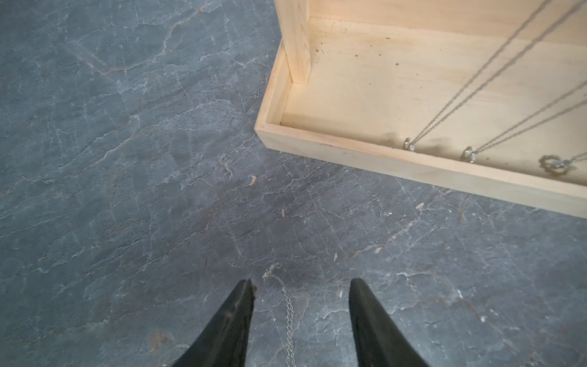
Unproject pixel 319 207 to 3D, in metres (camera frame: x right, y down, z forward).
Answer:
(0.020, 0.023, 0.173)

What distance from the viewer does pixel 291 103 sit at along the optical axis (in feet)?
0.645

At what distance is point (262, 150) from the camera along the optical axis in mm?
191

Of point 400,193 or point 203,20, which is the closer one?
point 400,193

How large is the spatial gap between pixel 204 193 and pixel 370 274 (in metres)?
0.154

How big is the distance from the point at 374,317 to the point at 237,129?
178 millimetres

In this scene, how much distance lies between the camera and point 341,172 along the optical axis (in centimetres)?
17.8

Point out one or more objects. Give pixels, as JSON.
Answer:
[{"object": "chain", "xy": [289, 317]}]

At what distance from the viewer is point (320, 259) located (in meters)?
0.164

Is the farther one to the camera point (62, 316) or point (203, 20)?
point (203, 20)

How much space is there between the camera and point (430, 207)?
164 millimetres

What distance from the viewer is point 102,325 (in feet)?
0.561

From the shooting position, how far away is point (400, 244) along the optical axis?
160 millimetres

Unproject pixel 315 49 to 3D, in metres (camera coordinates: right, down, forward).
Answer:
(0.019, -0.122, 0.207)

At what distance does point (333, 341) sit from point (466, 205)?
141 millimetres

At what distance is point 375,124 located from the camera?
0.598ft

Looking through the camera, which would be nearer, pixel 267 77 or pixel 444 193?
pixel 444 193

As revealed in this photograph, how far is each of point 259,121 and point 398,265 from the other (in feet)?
0.485
